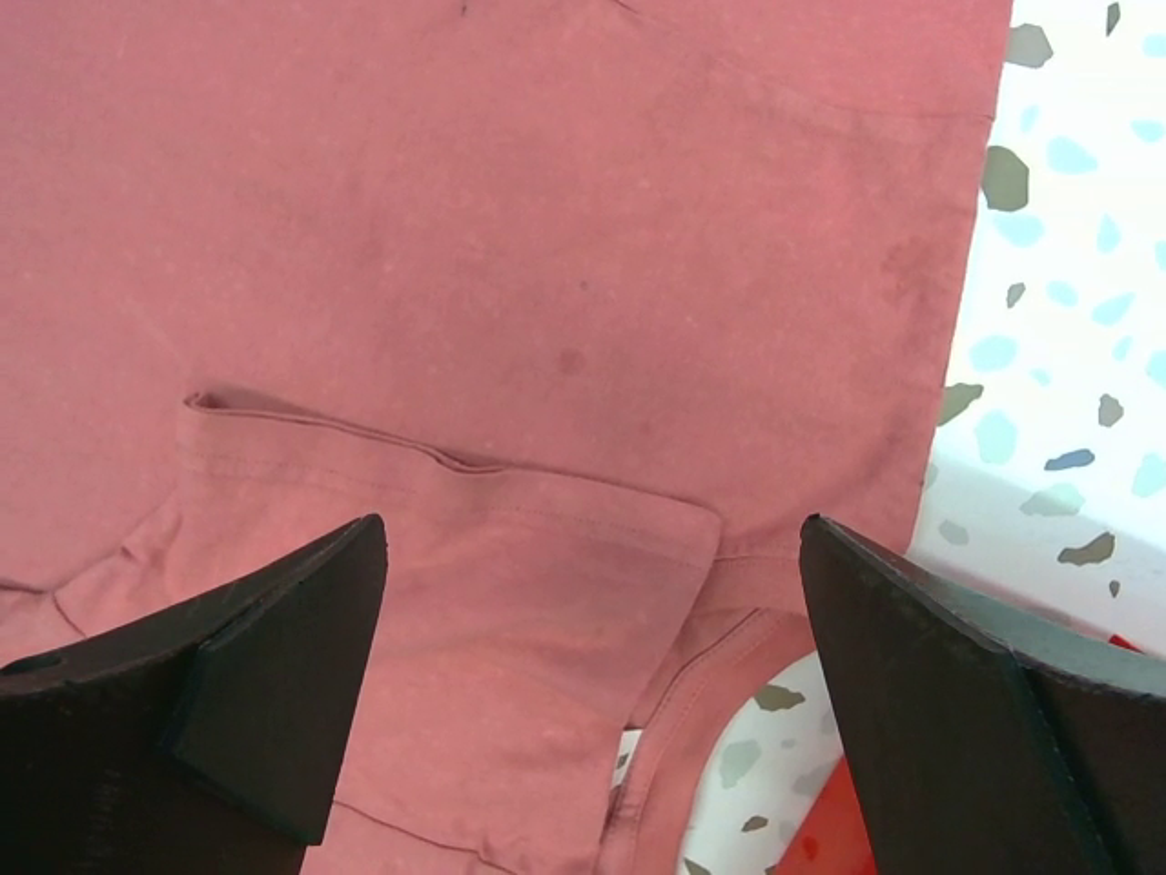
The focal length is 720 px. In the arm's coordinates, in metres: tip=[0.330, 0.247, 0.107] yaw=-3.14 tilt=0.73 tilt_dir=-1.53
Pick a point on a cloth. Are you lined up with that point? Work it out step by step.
Cloth: pixel (638, 247)
Where the gripper would land, going straight down: (603, 461)
Offset right in the image ≈ 0.011 m
Offset up in the image ≈ 0.069 m
Image right, in the arm's axes = (cos(yaw), sin(yaw)) = (cos(-3.14), sin(-3.14)) = (-1.000, -0.002)
Image up, in the arm's axes = (-sin(yaw), cos(yaw)) = (0.002, -1.000)
Move = offset right × image right + offset up × image up = 0.011 × (-1.000, -0.002) + 0.069 × (0.002, -1.000) = (-0.011, -0.069) m
Target = tip + move = (0.330, 0.247) + (-0.011, -0.069) = (0.319, 0.178) m
Distance to move = √((-0.011)² + (-0.069)²) = 0.070 m
Lined up (within 0.02 m)? 0.070 ≥ 0.02, so no
